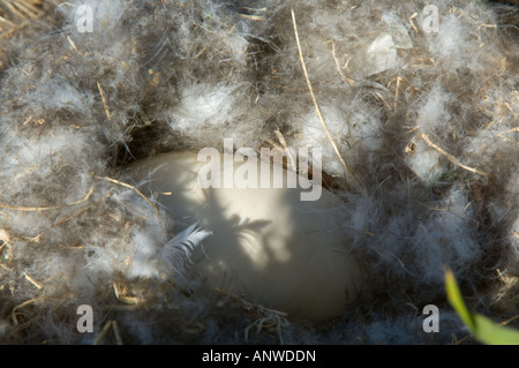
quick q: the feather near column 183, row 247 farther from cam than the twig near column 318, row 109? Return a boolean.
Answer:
false
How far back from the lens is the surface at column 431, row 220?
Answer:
The surface at column 431, row 220 sits about 22.0 centimetres away.
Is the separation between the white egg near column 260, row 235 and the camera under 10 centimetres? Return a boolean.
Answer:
false
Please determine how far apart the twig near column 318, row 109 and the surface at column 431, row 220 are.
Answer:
Estimated: 5.6 centimetres.
